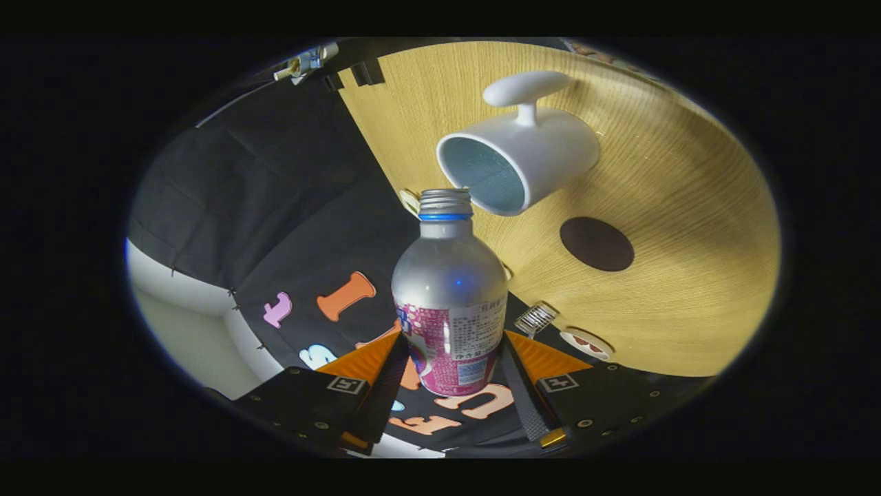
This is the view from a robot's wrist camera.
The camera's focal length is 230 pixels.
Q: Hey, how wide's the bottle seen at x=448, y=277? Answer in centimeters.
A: 5.6 centimeters.
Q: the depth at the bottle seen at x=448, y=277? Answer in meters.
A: 0.097 meters.
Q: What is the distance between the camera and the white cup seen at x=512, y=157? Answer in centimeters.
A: 7.6 centimeters.
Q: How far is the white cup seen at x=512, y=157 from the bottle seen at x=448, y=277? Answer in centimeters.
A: 6.3 centimeters.
